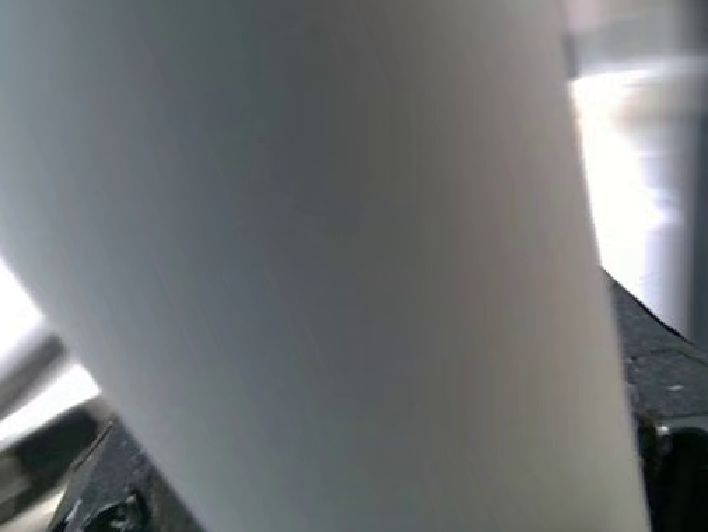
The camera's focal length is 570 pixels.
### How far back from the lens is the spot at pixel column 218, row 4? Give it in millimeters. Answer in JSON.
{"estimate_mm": 39}

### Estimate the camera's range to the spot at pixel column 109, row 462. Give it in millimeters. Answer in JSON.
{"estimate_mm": 66}

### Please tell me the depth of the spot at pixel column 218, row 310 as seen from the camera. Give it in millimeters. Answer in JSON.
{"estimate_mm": 48}

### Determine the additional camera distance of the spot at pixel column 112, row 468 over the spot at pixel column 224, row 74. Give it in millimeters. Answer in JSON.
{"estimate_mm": 25}

